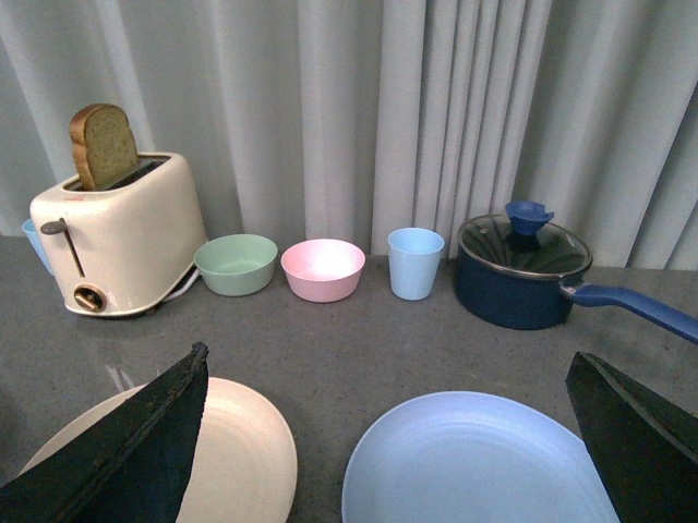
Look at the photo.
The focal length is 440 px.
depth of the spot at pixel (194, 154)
68.8 cm

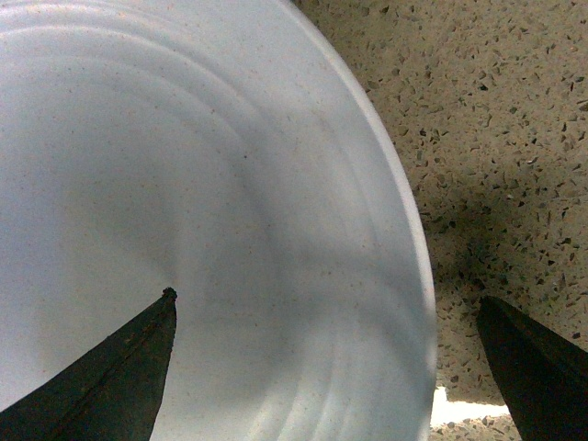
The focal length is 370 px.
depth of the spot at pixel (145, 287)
11.3 cm

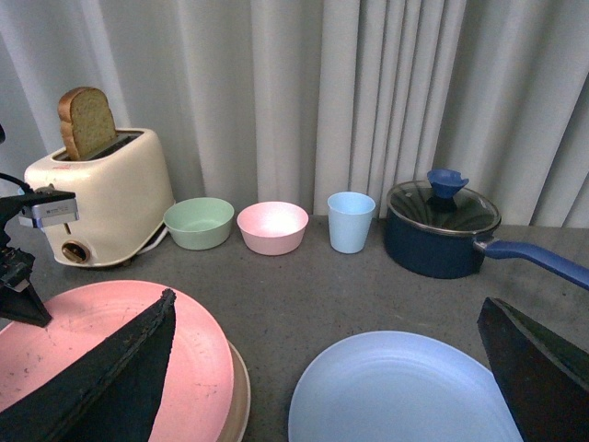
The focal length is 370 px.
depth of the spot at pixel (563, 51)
53.6 cm

